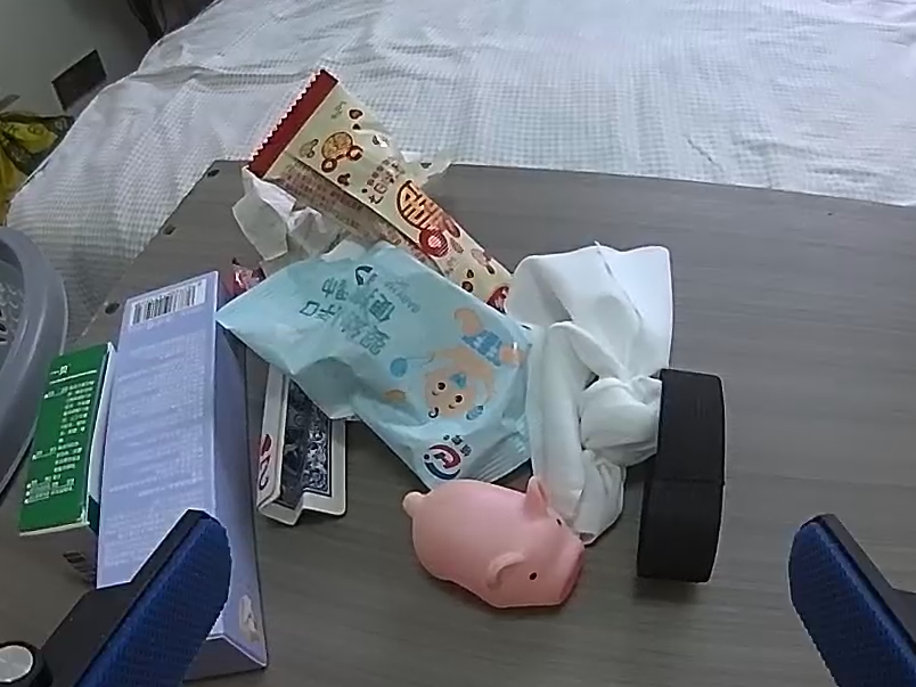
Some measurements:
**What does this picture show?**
A gripper's two blue-padded fingers reach over a cluttered table holding boxes, packets, playing cards, a crumpled white cloth, a black ring-like object and a pink pig toy.

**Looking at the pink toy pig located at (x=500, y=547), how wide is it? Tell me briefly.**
Close to 4.6 cm.

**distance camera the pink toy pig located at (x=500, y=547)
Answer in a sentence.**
I'd estimate 17.6 cm.

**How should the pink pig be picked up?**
Grip its body gently from both sides.

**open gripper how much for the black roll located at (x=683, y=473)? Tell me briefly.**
Looks like 2.2 cm.

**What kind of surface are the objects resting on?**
They are on a grey tabletop with a wood-grain look.

